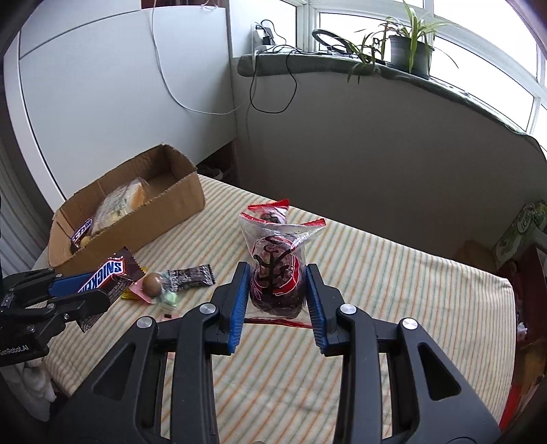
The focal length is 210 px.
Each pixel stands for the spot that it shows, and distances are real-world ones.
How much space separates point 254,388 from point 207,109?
694 mm

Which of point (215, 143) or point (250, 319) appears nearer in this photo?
point (250, 319)

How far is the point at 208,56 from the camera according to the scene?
483mm

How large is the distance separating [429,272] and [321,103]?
0.51 metres

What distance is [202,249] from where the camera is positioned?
0.25 metres

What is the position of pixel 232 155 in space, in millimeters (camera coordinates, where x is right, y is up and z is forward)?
(-174, 246, 831)

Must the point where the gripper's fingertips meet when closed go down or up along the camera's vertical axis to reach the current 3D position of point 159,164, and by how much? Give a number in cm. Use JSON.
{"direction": "up", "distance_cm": 13.7}

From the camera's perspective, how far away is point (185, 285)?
0.673 feet

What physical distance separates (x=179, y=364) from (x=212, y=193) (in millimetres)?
297

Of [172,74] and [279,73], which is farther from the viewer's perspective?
[279,73]

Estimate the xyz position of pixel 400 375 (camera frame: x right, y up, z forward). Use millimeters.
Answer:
(43, -55, 47)

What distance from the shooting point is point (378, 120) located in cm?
47.9

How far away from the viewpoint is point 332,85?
1.582 ft

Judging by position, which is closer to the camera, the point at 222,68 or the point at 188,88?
the point at 188,88

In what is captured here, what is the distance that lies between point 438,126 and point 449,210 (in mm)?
277

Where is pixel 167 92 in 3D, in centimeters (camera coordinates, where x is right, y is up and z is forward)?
(-28.4, 32.6, 43.3)

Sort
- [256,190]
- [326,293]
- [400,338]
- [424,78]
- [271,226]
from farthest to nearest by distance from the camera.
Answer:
[256,190] > [424,78] > [271,226] > [326,293] > [400,338]

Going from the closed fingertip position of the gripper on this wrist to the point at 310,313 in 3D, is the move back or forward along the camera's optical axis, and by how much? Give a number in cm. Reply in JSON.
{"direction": "back", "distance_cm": 3.9}

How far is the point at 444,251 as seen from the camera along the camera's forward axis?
58.8 centimetres

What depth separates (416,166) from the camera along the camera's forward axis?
1.622ft

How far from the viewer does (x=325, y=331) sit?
0.07m

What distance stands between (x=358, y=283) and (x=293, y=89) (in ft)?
1.84

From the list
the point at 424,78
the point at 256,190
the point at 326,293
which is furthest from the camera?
the point at 256,190

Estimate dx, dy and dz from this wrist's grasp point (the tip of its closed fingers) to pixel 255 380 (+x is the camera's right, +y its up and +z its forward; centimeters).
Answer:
(-1.9, -11.1, 1.6)

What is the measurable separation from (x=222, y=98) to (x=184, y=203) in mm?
529

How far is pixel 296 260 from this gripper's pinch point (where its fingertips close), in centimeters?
3.0

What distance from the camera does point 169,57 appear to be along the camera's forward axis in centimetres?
38.0
